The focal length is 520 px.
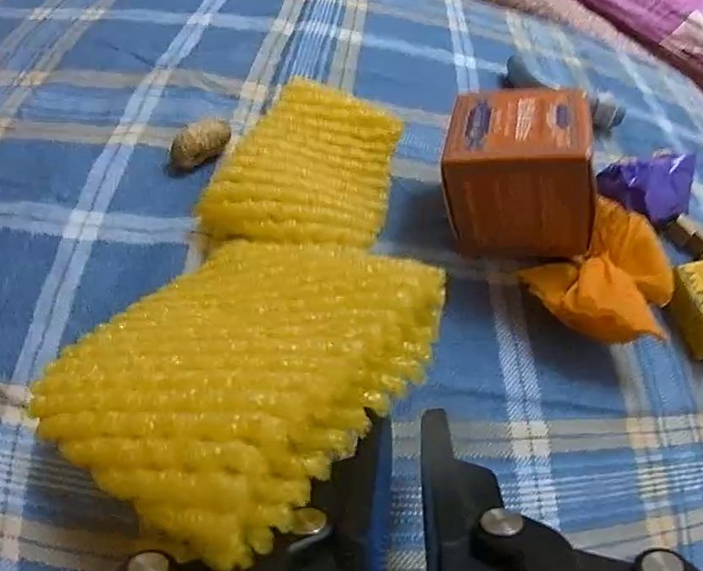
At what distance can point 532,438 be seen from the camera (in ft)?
0.484

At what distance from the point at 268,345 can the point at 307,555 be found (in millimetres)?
41

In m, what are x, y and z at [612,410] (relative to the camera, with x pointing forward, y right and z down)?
(0.158, 0.089, 0.044)

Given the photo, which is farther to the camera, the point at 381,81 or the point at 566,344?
the point at 381,81

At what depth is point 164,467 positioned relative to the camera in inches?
2.97

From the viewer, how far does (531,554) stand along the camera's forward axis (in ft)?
0.218

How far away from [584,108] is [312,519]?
0.499 ft

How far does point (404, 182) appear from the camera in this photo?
0.201 m

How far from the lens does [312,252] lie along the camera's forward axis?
0.436 feet

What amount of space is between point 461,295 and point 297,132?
0.083 meters

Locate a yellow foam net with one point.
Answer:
(250, 382)

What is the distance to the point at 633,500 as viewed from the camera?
13.9 cm

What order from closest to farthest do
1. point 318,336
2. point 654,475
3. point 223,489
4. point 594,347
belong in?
point 223,489
point 318,336
point 654,475
point 594,347

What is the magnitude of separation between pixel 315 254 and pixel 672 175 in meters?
0.188

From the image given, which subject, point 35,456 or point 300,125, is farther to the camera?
point 300,125

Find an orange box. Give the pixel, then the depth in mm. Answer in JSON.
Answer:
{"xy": [519, 172], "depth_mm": 149}

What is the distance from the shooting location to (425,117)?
229 mm

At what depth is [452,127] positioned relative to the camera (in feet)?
0.547

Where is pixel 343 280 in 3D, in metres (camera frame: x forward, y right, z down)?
(0.120, -0.002, -0.001)
